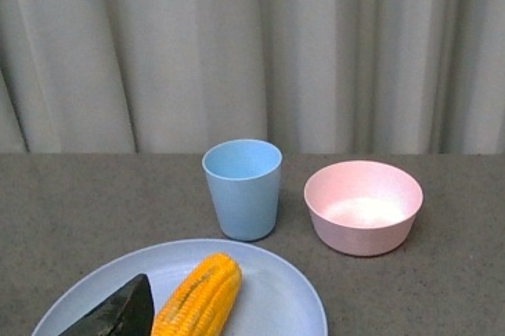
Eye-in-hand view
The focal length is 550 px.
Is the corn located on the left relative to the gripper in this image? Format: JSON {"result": true}
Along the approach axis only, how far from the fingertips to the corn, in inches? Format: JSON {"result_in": 8.3}
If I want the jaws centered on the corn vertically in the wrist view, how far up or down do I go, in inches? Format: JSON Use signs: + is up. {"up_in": -9.0}
